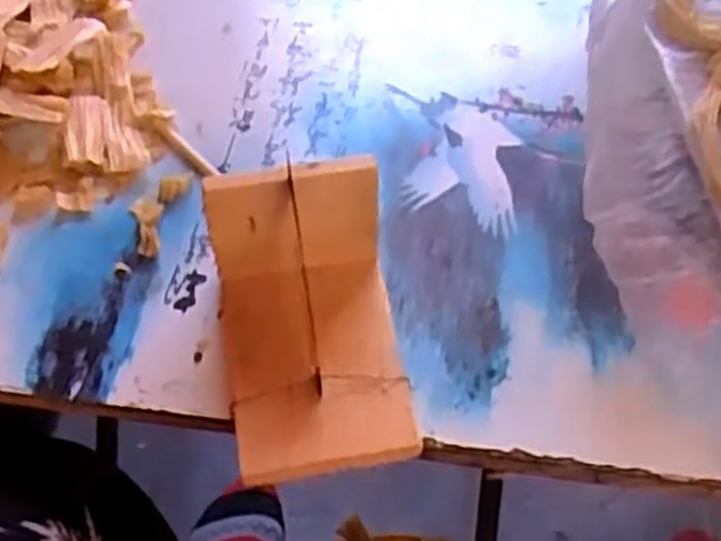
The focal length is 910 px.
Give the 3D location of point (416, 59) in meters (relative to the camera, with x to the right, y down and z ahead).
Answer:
(0.032, -0.121, 0.525)

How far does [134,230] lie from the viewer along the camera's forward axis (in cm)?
44.3

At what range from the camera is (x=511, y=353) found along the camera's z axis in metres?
0.405

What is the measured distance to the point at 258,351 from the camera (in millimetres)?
391

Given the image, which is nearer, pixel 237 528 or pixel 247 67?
pixel 247 67

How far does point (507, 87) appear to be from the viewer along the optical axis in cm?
50.9

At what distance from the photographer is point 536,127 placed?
0.491 m

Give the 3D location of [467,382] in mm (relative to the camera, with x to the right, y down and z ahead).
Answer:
(46, 48, 395)

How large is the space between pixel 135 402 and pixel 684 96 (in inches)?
12.73

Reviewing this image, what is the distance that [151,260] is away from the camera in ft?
1.425

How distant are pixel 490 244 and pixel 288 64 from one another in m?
0.169

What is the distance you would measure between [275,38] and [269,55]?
0.59 inches

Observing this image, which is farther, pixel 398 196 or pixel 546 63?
pixel 546 63

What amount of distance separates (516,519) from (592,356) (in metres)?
0.485

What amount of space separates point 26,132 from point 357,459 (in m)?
0.256

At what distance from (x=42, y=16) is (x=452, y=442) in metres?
0.345

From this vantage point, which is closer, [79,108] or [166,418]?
[166,418]

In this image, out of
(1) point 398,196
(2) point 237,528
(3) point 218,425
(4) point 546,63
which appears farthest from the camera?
(2) point 237,528

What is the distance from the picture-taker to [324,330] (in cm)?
40.1

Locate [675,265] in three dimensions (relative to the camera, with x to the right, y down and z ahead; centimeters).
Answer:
(13.9, -0.2, 40.9)

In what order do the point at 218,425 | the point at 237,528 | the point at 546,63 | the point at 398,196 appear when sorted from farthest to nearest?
the point at 237,528 > the point at 546,63 > the point at 398,196 > the point at 218,425

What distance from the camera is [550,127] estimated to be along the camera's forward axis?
0.490 meters

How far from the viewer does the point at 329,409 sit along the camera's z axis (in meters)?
0.374
